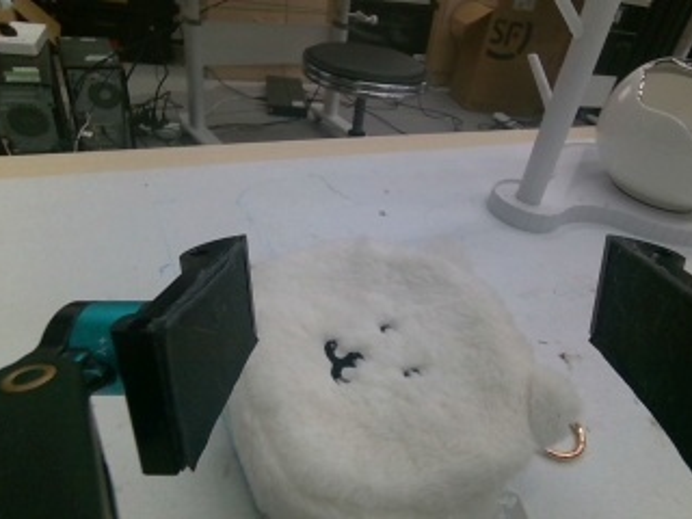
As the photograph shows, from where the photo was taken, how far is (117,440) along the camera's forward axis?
0.591ft

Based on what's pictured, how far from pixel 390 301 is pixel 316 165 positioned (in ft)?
0.666

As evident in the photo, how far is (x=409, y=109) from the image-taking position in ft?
8.077

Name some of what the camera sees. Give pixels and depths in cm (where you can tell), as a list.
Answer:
- gold ring (567, 444)
- pouch (390, 379): 17.7 cm

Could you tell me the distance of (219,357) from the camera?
0.086 meters

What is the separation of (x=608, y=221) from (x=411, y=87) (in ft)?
2.757

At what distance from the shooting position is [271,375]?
171 millimetres

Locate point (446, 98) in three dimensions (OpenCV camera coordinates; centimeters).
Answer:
(59.6, -94.9, 272.4)

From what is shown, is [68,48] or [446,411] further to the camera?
[68,48]

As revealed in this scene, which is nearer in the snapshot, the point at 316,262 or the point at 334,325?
the point at 334,325

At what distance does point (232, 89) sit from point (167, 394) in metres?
2.453

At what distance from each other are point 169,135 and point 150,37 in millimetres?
878

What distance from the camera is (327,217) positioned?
0.322 m

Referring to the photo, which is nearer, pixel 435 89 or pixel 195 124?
pixel 195 124

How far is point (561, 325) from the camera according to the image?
0.858 ft

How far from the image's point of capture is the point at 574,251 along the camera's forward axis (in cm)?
32.8

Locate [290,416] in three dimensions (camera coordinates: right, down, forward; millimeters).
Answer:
(-18, 53, 159)

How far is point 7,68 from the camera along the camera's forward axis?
3.932 ft
